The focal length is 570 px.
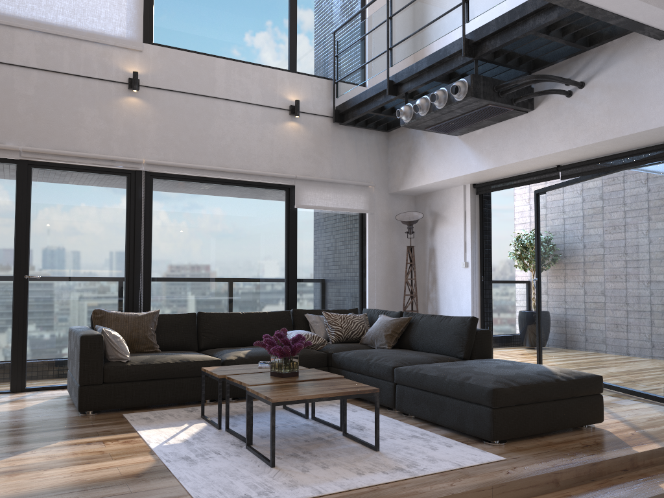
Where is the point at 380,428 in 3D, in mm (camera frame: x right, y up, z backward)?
(318, -1112, -3737)

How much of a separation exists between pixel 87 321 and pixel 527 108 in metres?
4.40

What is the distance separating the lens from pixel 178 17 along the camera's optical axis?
5.86m

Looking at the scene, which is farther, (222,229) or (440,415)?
(222,229)

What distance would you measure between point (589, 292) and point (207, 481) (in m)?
4.32

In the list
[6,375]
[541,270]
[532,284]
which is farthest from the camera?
[532,284]

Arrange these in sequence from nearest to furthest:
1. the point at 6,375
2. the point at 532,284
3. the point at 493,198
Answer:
the point at 6,375
the point at 532,284
the point at 493,198

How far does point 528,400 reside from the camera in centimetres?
347

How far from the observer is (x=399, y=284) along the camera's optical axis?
22.9 ft

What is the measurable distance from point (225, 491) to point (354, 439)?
1054 millimetres

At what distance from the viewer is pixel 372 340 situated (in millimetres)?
5346

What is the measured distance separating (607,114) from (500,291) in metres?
5.20

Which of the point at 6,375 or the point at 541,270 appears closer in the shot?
the point at 6,375

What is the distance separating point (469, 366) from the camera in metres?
4.02

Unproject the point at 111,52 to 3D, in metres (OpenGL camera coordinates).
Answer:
(-2.09, 1.96, -5.47)

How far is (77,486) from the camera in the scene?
8.79ft

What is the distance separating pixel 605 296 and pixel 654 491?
9.20 ft

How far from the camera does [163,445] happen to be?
3347mm

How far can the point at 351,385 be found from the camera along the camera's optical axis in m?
3.35

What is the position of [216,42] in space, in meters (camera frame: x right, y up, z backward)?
(-1.21, 2.27, -6.05)

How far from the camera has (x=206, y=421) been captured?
3935 mm

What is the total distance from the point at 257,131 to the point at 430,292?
107 inches

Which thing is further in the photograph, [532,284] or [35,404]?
[532,284]
